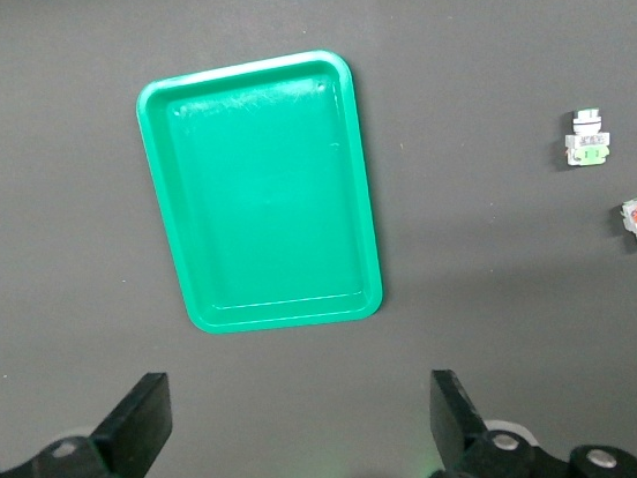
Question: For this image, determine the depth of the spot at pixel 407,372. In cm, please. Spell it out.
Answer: sixty-three centimetres

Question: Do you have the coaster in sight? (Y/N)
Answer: N

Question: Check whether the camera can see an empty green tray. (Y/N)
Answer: Y

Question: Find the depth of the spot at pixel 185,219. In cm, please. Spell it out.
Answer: sixty centimetres

